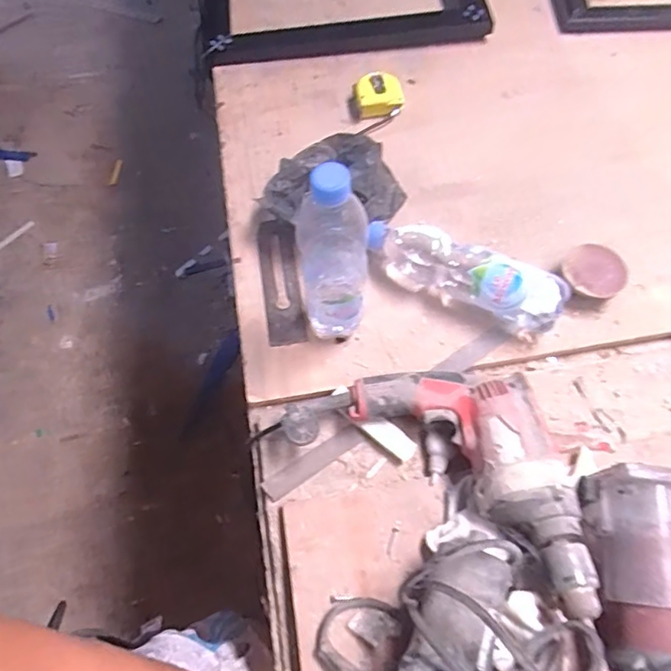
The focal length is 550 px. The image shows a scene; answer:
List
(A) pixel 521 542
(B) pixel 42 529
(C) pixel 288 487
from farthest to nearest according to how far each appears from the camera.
(B) pixel 42 529 > (C) pixel 288 487 > (A) pixel 521 542

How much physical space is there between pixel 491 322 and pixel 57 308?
1346mm

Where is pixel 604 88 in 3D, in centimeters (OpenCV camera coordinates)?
(39.3, -36.2, 80.9)

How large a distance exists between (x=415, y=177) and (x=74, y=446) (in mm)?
1128

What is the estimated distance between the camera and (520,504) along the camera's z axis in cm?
48.4

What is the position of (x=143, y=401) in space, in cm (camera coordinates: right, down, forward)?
(-50.4, 17.3, 144.7)

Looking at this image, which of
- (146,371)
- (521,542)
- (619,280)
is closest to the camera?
(521,542)

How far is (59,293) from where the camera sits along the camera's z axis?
1611 mm

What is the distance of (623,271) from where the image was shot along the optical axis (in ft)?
2.103

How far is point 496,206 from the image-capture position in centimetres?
71.5

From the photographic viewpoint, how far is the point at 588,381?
613 millimetres

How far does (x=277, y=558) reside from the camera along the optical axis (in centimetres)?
54.6

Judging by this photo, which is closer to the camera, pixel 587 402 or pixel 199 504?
pixel 587 402

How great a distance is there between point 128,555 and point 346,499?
0.948 metres

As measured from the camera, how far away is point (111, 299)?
5.214 ft

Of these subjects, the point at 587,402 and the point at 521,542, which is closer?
the point at 521,542

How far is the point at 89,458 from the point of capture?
54.70 inches

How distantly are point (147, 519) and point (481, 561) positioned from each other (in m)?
1.062

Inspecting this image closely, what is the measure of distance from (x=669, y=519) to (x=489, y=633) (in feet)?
0.587

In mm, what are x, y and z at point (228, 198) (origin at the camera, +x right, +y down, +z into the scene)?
(-143, -183, 736)

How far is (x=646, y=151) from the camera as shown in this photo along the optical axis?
752 millimetres

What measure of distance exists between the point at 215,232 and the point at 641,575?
56.70 inches

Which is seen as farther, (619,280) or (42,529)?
(42,529)
